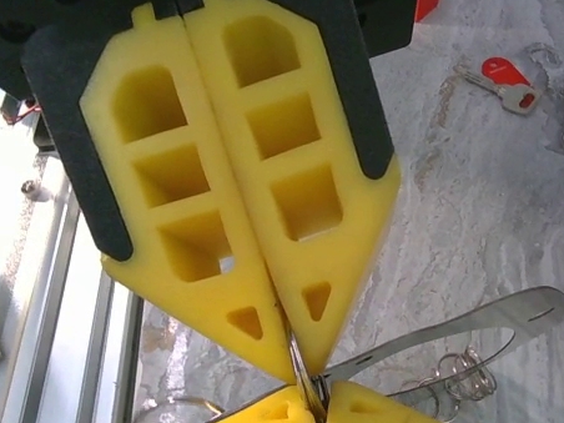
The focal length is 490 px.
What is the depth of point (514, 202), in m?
0.293
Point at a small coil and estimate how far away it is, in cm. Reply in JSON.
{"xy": [466, 373], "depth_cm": 24.5}
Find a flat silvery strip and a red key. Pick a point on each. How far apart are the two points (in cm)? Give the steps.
Flat silvery strip: pixel (517, 311), depth ~ 25.8 cm
Red key: pixel (502, 80), depth ~ 33.9 cm
Gap in the image plane ~ 14.9 cm
Depth gap = 33.9 - 25.8 = 8.1 cm
Distance = sqrt(gap in the image plane**2 + depth gap**2) = sqrt(14.9**2 + 8.1**2) = 17.0 cm
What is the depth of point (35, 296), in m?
0.278
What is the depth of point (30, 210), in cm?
30.8
